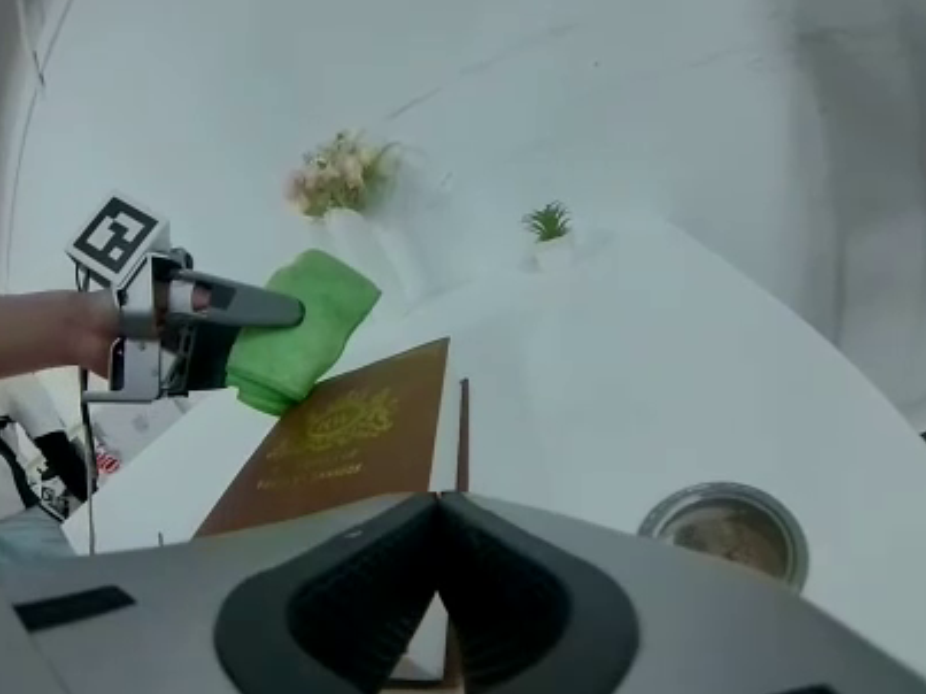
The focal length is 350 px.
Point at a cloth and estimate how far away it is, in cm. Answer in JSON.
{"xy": [274, 368], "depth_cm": 26.1}
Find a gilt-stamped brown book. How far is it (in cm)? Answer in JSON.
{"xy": [361, 437], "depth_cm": 19.3}
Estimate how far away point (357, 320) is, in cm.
30.6
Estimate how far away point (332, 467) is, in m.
0.177
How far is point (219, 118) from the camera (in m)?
0.599
